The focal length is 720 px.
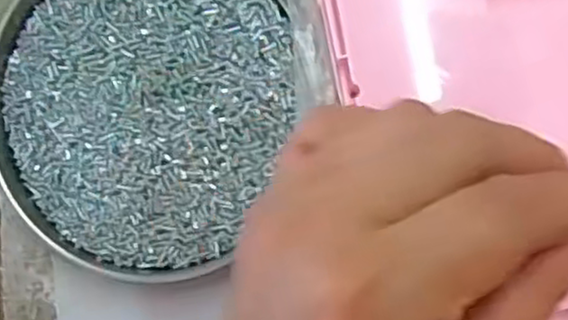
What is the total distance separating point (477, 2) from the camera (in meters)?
0.24

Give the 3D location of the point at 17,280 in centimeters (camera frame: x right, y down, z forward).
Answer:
(-11.9, 5.4, 31.6)

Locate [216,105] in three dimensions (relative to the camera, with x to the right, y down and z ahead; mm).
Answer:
(-27, -22, 295)

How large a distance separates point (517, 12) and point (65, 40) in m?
0.17

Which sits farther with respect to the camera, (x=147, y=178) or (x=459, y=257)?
(x=147, y=178)

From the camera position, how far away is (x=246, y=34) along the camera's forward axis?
0.29 m

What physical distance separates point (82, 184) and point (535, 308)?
18.5cm

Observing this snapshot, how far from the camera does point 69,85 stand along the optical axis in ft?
0.96

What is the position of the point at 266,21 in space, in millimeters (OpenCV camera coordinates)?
(-7, -53, 285)

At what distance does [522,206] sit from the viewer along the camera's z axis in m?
0.16

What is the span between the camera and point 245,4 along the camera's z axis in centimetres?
28.7

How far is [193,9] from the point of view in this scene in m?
0.29

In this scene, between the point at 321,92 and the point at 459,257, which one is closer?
the point at 459,257

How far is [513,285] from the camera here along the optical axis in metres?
0.18

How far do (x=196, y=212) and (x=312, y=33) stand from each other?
0.08 meters

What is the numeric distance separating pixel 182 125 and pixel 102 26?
2.04 inches

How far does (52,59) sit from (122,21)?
33 millimetres

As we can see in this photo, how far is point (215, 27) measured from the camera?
0.960 feet

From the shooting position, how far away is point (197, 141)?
0.29 meters

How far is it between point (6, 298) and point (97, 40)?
0.400ft
